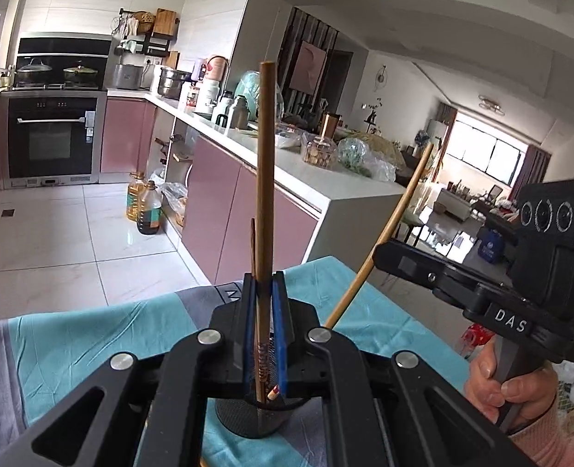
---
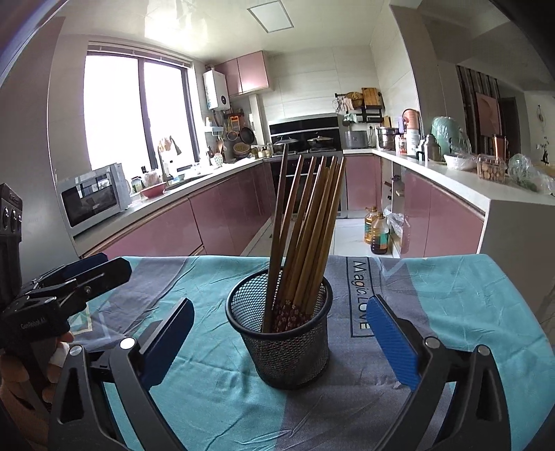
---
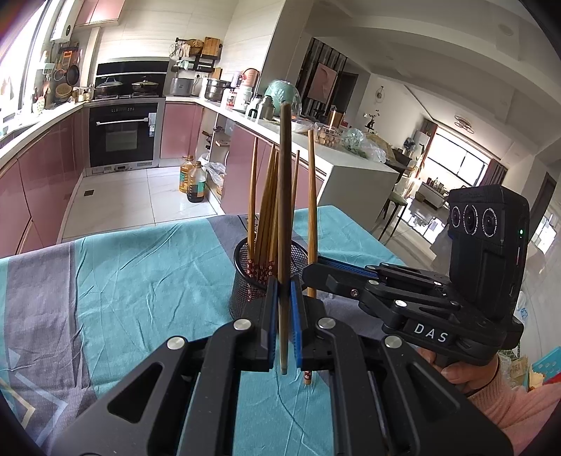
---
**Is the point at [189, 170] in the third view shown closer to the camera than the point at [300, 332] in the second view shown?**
no

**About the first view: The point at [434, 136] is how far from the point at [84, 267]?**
6.07 m

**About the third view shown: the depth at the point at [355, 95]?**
3.68 m

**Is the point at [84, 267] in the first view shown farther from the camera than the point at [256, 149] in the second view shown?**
no

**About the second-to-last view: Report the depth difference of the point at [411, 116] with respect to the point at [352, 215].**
-1.17 m

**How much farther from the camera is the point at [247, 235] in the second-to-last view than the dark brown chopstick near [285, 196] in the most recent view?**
1.85 m

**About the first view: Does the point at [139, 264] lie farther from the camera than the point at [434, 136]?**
no

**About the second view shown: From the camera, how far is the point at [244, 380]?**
0.19 m

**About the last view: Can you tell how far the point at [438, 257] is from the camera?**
2.61 m

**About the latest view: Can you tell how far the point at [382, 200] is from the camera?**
1.11 m

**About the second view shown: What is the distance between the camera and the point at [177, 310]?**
0.09 m

